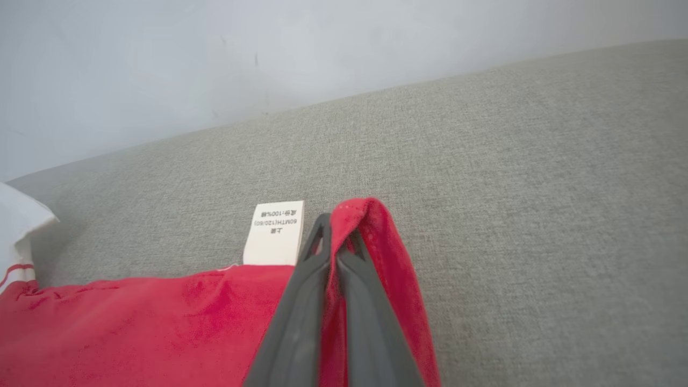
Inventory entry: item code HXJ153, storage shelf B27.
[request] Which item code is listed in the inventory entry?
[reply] The item code listed is HXJ153.
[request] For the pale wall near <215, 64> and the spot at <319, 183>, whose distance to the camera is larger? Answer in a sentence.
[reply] Depth comparison of the pale wall near <215, 64> and the spot at <319, 183>: the farther is the pale wall near <215, 64>.
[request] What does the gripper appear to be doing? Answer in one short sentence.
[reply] It is gripping a piece of red cloth.
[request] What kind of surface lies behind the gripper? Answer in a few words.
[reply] A grey fabric surface
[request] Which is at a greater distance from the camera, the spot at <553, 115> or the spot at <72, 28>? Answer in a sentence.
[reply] In this photo, of the spot at <553, 115> and the spot at <72, 28>, the more distant one is the spot at <72, 28>.
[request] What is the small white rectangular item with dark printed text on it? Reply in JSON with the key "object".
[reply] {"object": "fabric label"}
